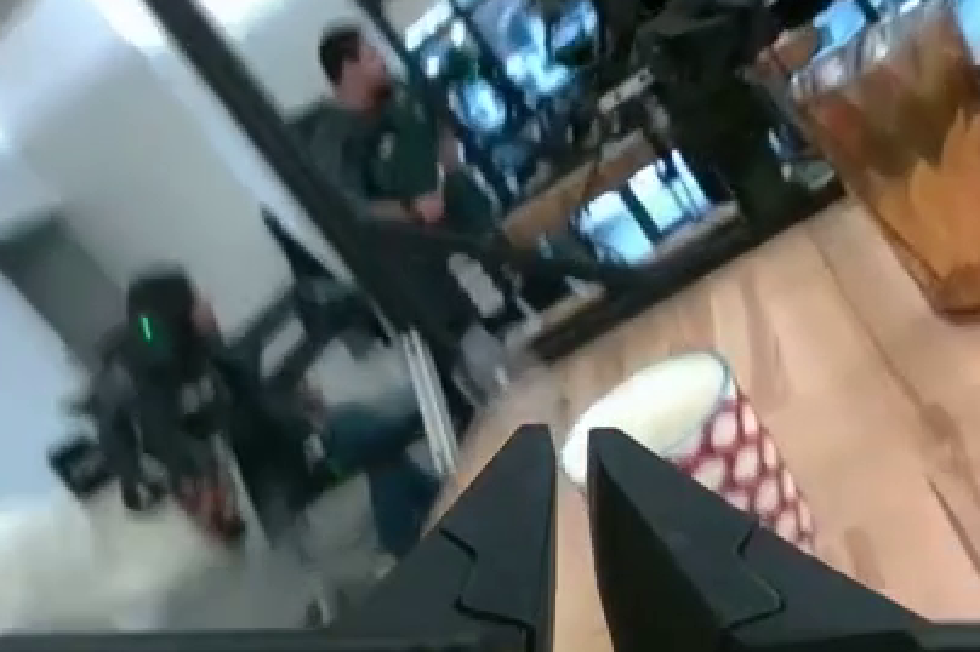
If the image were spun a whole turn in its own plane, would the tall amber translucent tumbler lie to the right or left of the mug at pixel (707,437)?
Right.
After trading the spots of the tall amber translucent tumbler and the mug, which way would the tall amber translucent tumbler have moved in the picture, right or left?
Left.
